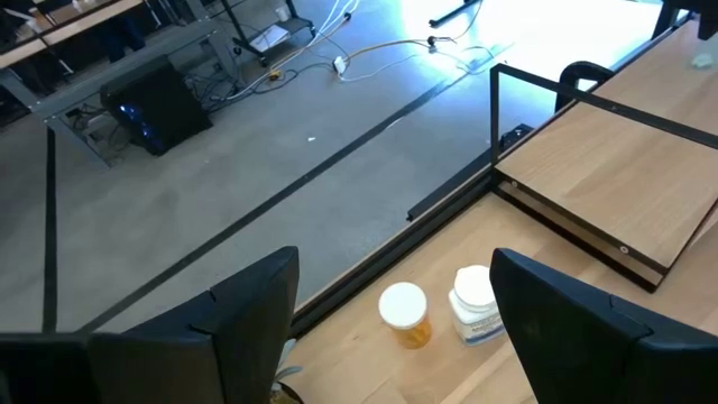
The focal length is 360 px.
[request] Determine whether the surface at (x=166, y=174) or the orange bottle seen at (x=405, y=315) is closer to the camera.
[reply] The orange bottle seen at (x=405, y=315)
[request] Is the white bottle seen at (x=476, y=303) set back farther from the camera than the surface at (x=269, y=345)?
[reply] Yep
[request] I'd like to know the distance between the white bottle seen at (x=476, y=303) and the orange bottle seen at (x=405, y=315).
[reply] Approx. 6.4 centimetres
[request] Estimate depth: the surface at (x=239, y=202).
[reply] Approx. 194.2 centimetres
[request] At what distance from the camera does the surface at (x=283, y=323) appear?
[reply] Approx. 9.4 centimetres
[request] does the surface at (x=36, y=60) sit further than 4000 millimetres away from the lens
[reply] Nope
